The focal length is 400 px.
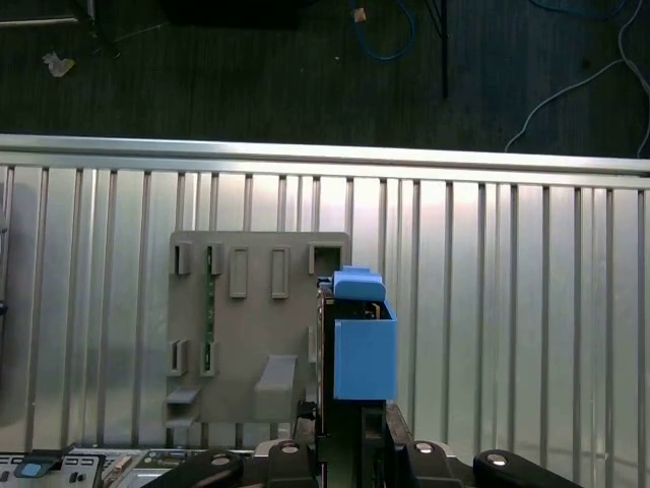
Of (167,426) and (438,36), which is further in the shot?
(438,36)

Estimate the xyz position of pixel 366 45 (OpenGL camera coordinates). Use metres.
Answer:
(0.134, 0.669, -1.312)

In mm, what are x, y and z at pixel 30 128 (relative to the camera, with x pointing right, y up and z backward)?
(-935, 383, -1262)

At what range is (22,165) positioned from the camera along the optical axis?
1.518 feet

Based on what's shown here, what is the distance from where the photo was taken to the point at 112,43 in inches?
50.17

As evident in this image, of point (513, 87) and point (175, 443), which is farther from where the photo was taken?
point (513, 87)

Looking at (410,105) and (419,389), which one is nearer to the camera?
(419,389)

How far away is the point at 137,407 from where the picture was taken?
46.1cm

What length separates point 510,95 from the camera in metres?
1.32

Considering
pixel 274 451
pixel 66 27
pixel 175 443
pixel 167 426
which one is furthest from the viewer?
pixel 66 27

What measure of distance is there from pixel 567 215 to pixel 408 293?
216mm

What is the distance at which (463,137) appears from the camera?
1303 millimetres

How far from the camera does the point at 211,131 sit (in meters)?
1.28

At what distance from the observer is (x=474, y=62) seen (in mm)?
1317

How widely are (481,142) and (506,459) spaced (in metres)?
1.35

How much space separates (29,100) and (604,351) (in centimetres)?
161.9

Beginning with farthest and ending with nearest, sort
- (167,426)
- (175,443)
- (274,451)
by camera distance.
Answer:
(175,443)
(167,426)
(274,451)

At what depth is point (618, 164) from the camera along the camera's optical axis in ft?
1.59

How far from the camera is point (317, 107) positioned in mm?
1295

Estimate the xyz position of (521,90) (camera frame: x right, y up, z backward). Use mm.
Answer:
(650, 523, -1319)

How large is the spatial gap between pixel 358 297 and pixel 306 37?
138.2 cm

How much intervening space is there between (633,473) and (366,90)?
116.1 centimetres

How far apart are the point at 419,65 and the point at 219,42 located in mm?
659
